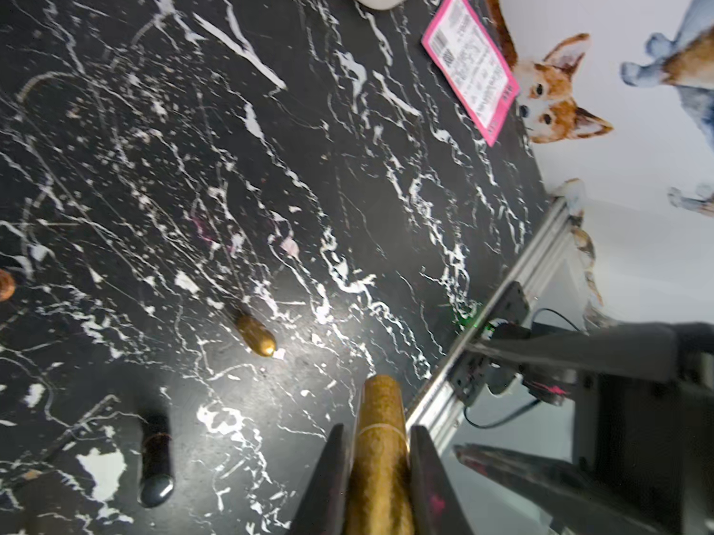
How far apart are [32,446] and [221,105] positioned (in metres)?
0.269

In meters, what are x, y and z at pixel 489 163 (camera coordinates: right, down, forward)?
(0.196, -0.144, 0.454)

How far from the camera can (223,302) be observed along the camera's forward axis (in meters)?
0.294

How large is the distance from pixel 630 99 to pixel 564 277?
29.7 cm

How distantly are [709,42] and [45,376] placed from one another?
697 millimetres

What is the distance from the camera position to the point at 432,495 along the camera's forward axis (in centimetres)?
6.7

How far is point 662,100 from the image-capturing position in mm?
384

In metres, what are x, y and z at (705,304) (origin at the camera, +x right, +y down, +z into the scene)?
(0.599, 0.060, 0.495)

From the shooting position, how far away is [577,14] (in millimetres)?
398

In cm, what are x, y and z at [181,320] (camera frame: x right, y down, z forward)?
(-14.4, 4.1, 28.0)

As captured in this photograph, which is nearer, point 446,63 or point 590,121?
point 446,63

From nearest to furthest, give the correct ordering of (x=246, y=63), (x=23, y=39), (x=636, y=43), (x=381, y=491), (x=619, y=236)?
1. (x=381, y=491)
2. (x=23, y=39)
3. (x=246, y=63)
4. (x=636, y=43)
5. (x=619, y=236)

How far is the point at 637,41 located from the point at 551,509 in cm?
51.4

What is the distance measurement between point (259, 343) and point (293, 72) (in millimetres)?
234

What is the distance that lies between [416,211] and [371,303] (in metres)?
0.121

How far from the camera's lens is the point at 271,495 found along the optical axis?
0.331 metres

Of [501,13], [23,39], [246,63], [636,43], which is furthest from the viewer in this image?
[501,13]

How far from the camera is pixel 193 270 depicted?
0.921 ft

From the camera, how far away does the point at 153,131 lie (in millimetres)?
260

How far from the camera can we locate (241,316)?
0.302 metres

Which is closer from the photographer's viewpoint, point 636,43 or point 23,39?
point 23,39

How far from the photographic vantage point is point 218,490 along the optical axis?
30.6 cm

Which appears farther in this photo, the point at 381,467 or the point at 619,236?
the point at 619,236
